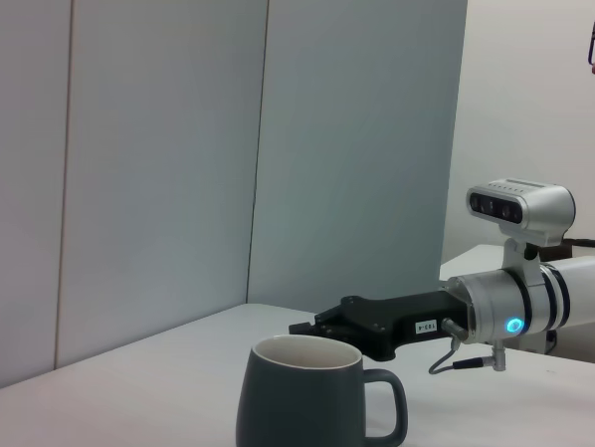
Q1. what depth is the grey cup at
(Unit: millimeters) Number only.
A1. 378

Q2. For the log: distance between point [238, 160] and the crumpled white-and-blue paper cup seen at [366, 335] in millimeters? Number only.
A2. Not in frame.

